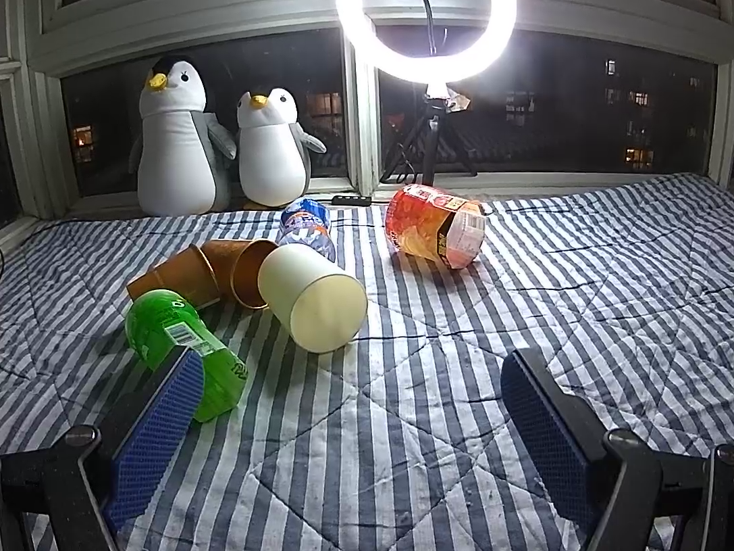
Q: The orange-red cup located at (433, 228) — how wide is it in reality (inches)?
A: 3.2 inches
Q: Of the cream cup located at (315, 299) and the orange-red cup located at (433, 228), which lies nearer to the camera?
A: The cream cup
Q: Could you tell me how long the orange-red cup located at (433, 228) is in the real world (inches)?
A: 4.7 inches
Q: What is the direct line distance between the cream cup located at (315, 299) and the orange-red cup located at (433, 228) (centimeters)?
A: 17.5 centimeters
